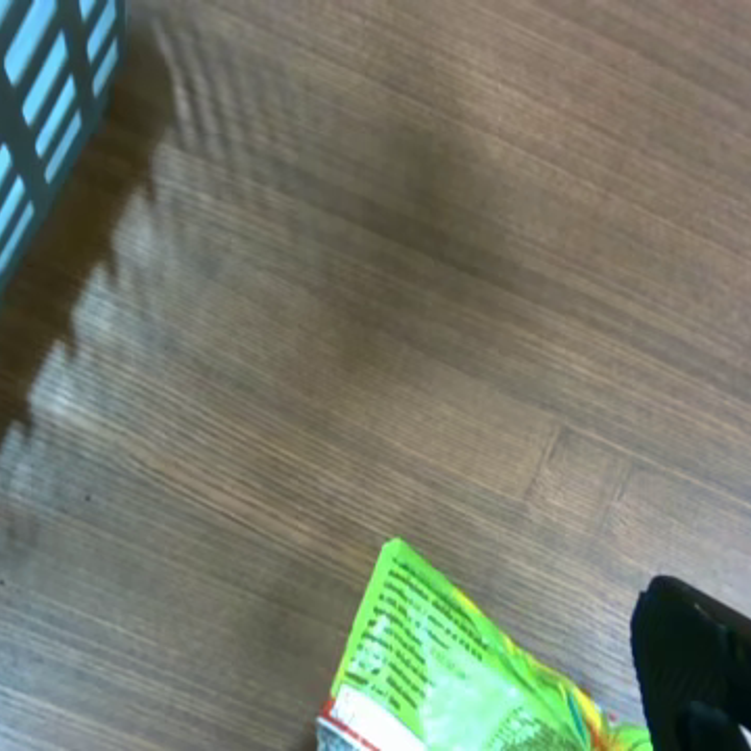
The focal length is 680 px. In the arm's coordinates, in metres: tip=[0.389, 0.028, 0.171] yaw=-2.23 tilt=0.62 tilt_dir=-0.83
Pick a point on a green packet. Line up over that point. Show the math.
Green packet: pixel (439, 687)
Going straight down, the gripper lands at: (245, 531)
Error right in the image: about 0.072 m
Error up in the image: about -0.055 m
Image right, in the arm's axes = (cos(yaw), sin(yaw)) = (cos(-2.23), sin(-2.23)) = (-0.612, -0.790)
Image up, in the arm's axes = (-sin(yaw), cos(yaw)) = (0.790, -0.612)
Move = error right * image right + error up * image up = 0.072 * (-0.612, -0.790) + (-0.055) * (0.790, -0.612) = (-0.088, -0.023) m
Target = tip + move = (0.389, 0.028) + (-0.088, -0.023) = (0.301, 0.005) m
Distance to move = sqrt((-0.088)^2 + (-0.023)^2) = 0.091 m
Lined up already (within 0.02 m)? 0.091 >= 0.02, so no
